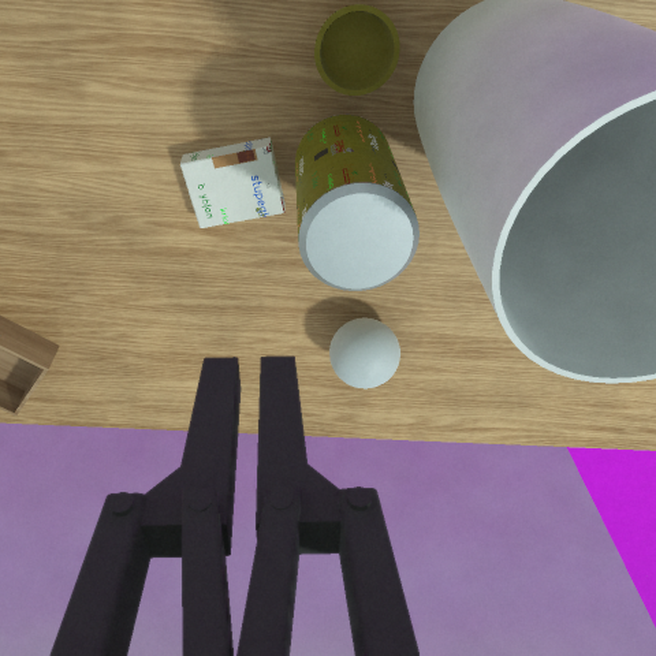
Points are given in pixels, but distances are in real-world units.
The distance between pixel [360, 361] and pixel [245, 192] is 15 cm.
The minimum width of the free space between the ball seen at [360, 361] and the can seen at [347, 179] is 9 cm.
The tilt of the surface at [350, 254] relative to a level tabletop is 0 deg.
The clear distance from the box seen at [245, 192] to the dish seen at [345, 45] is 5 cm.
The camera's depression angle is 54 deg.
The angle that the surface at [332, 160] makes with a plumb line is 0 deg.
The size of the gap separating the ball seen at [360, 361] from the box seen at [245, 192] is 11 cm.
